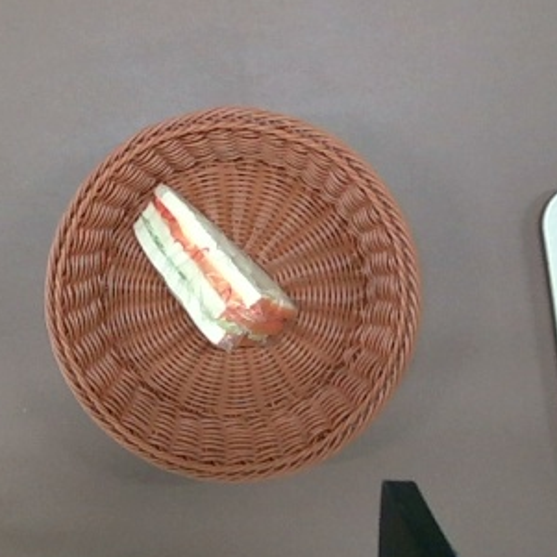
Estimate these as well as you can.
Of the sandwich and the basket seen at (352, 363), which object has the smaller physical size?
the sandwich
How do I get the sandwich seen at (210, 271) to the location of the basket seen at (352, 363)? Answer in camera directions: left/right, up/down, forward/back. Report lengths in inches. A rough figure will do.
right: 5 inches, then down: 3 inches, then forward: 3 inches
